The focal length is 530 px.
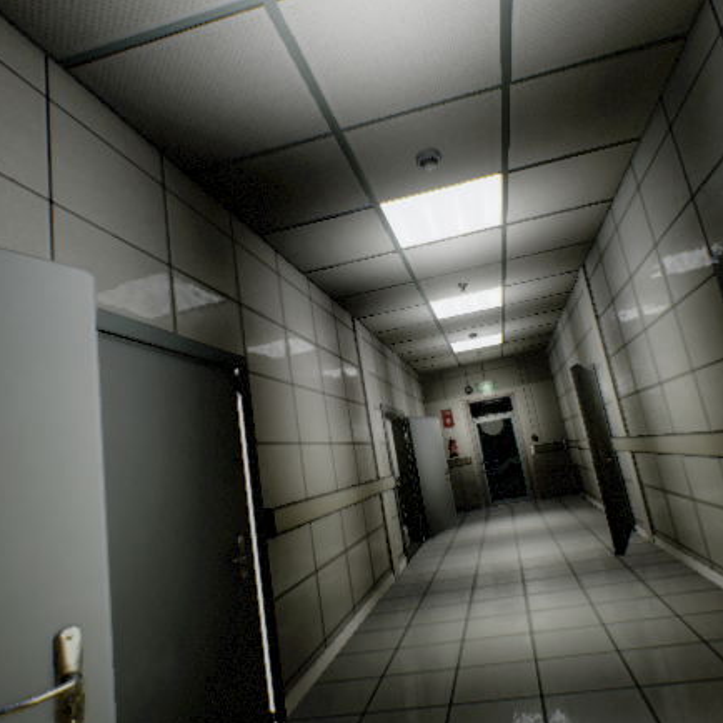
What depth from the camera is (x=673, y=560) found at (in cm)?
498

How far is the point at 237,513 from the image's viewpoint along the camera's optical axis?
3.17 meters

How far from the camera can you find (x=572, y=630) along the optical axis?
3729mm

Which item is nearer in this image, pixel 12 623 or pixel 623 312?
pixel 12 623

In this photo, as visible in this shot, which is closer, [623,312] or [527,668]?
[527,668]

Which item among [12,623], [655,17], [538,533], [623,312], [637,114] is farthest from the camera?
[538,533]

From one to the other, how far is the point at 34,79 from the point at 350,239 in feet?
8.89

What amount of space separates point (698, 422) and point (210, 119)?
12.6ft

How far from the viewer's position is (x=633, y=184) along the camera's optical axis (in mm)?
4055

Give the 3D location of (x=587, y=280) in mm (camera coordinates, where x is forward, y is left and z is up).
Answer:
(6347, -2778, 996)

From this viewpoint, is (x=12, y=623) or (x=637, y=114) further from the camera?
(x=637, y=114)

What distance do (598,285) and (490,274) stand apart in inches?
48.0

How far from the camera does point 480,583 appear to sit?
18.0 feet

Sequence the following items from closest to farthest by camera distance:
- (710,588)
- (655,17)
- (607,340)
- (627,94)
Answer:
(655,17) → (627,94) → (710,588) → (607,340)

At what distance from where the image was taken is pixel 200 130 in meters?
2.97

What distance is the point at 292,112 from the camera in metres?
2.92

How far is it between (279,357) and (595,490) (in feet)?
23.8

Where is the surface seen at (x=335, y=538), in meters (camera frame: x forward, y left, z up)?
(4.75, 0.21, -1.55)

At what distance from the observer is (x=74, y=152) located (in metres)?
2.42

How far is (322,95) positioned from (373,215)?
4.90 feet

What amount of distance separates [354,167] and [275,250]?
4.51 feet

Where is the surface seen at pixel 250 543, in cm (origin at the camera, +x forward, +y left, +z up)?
(325, 65, -108)

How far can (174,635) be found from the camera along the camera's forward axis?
244cm
